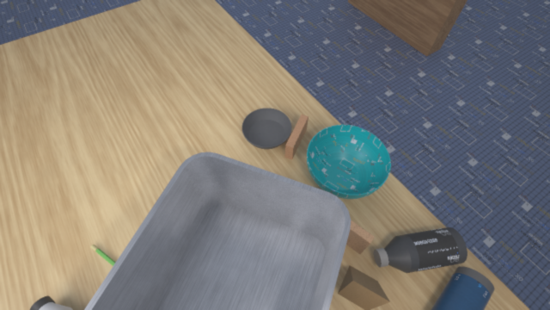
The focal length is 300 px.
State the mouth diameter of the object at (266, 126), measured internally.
11 cm

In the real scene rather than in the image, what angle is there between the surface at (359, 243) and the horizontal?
90°

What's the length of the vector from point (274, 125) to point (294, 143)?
10 cm

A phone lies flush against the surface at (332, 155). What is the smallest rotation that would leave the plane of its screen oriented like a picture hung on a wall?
53°

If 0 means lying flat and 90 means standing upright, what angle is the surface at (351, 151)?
43°

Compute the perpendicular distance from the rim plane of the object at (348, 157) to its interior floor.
7 cm

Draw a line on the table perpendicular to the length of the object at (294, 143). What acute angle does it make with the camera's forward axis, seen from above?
66°

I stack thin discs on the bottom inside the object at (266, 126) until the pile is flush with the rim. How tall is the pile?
3 cm

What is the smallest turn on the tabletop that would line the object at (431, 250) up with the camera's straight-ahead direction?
80°

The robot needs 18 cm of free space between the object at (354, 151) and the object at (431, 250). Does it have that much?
Nope

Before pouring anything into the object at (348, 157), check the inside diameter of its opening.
16 cm

